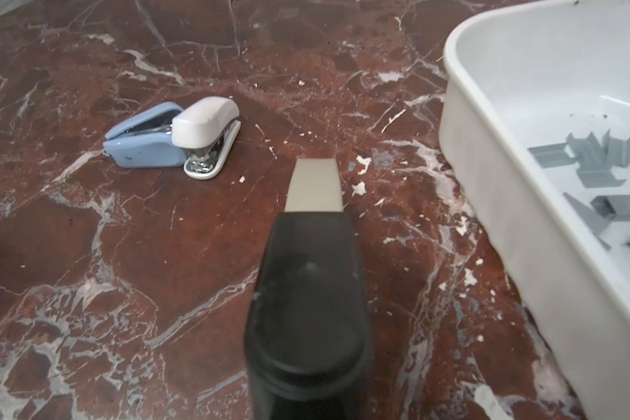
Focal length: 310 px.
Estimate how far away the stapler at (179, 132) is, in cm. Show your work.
Actual size: about 8.7 cm
Edge pixels: (119, 123), (233, 141)
Size in the image = sqrt((233 - 119)^2 + (141 - 123)^2) = 115 px
Depth = focal length * actual size / size in the image = 310 * 8.7 / 115 = 23.5 cm
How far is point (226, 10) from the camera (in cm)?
38.4
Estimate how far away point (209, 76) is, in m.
0.306
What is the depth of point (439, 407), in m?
0.138
